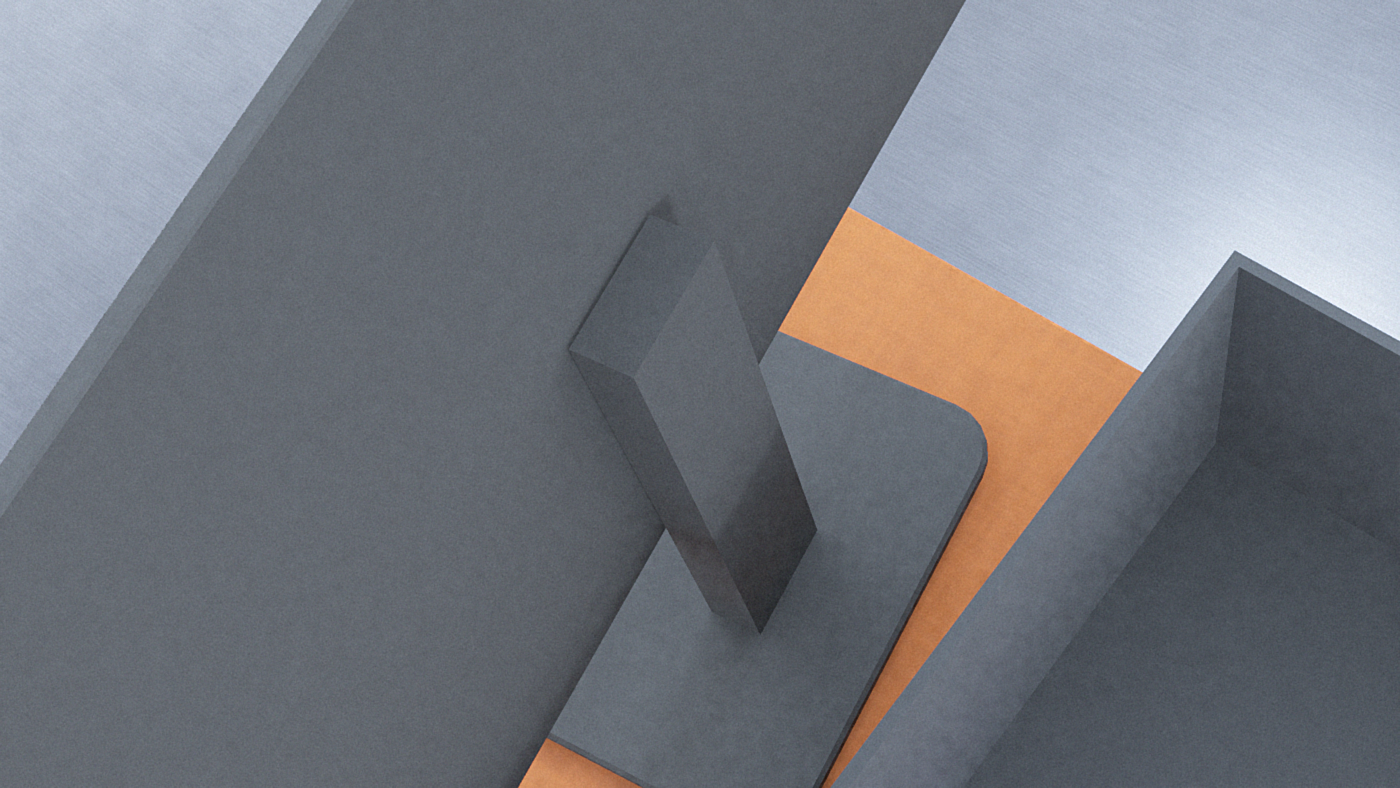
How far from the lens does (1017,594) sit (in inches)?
28.93

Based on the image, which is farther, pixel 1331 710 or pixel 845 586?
pixel 845 586

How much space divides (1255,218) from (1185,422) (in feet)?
3.209

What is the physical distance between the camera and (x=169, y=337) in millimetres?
459

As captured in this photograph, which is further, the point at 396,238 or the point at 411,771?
the point at 411,771

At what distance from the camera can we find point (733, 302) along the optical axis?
69.6 centimetres

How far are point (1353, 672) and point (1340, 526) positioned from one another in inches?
2.58

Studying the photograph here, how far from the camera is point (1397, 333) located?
166.6cm

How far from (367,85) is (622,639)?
1.463 ft

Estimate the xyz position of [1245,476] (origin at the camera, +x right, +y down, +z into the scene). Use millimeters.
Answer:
(242, 37, 881)

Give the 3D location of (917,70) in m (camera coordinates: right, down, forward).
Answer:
(0.094, -0.140, 0.860)

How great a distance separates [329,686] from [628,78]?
207 millimetres

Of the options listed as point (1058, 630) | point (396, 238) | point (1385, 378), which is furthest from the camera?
point (1058, 630)

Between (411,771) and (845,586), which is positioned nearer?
(411,771)

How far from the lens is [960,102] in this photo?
6.026ft

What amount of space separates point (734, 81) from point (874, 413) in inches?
10.44

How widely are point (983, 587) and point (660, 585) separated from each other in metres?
0.229

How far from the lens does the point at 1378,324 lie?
65.84 inches

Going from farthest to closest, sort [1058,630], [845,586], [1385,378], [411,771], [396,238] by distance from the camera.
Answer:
[845,586]
[1058,630]
[1385,378]
[411,771]
[396,238]

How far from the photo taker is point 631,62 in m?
0.615

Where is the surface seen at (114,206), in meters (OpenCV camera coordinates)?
(-0.578, -0.185, 1.962)

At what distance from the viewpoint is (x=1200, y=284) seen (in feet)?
5.633

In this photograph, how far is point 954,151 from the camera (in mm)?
1816
